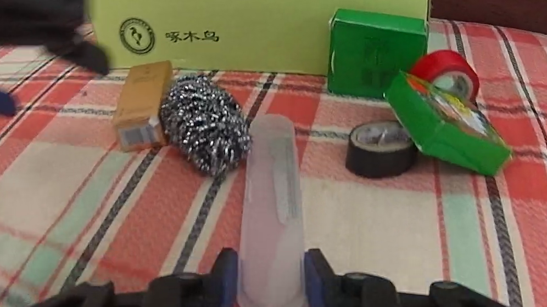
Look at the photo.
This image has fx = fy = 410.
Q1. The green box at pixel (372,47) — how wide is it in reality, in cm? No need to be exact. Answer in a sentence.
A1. The span of the green box at pixel (372,47) from edge to edge is 6 cm.

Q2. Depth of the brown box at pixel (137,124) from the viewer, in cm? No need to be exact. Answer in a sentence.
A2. The distance from the camera to the brown box at pixel (137,124) is 24 cm.

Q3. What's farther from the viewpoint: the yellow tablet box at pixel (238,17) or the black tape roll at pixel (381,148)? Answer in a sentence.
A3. Comparing the black tape roll at pixel (381,148) and the yellow tablet box at pixel (238,17), the more distant object is the yellow tablet box.

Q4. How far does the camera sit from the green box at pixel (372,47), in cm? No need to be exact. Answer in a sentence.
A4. The distance from the camera to the green box at pixel (372,47) is 25 cm.

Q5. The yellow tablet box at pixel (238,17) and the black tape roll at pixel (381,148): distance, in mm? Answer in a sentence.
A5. Going straight from the yellow tablet box at pixel (238,17) to the black tape roll at pixel (381,148) covers 151 mm.

